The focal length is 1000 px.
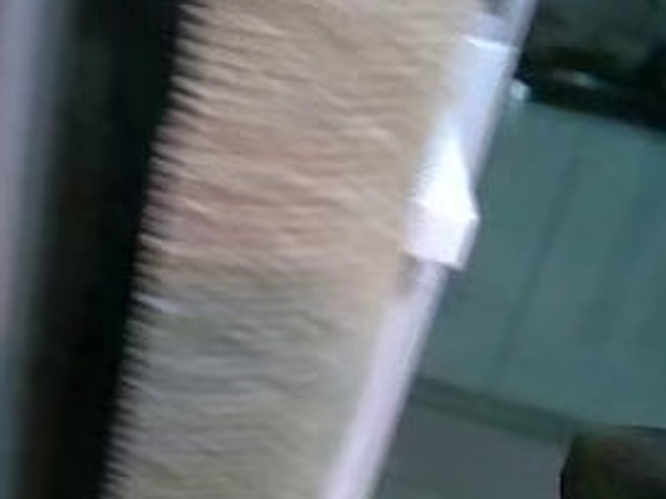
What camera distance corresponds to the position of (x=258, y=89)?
98 mm

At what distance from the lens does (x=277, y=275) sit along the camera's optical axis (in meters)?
0.10

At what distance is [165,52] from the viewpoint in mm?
96

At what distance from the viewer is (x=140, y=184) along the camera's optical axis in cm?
10.1

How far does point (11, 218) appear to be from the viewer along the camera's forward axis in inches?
4.00

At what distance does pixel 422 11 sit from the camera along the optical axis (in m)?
0.10

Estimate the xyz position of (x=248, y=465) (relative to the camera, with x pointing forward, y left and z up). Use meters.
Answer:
(0.110, 0.009, -0.024)

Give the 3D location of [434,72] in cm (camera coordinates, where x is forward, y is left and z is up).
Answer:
(10.3, -1.0, 1.7)

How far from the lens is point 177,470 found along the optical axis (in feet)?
0.36

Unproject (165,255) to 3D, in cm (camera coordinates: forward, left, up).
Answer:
(10.4, 1.8, -0.1)

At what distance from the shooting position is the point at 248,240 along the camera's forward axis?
0.339 feet

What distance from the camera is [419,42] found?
9.8 centimetres
